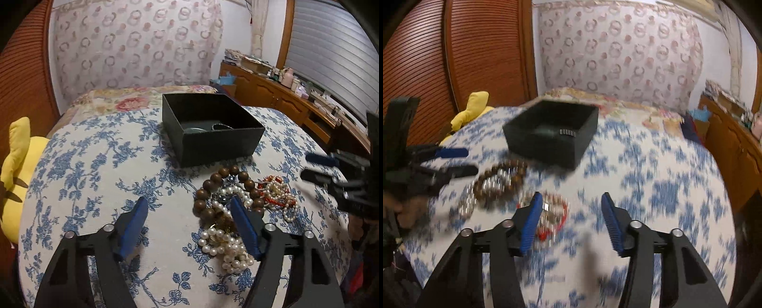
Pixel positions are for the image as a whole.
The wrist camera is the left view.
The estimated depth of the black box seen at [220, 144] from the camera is eighteen centimetres.
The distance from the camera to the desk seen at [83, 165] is seventeen centimetres.
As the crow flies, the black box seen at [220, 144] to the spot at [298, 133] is thirty-two centimetres.
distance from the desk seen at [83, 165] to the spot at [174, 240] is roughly seventeen centimetres
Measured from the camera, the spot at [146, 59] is one hundred fifty centimetres away.
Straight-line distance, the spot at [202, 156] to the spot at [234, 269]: fourteen centimetres.
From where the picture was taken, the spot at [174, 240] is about thirteen centimetres away.
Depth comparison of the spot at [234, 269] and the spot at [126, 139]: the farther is the spot at [126, 139].
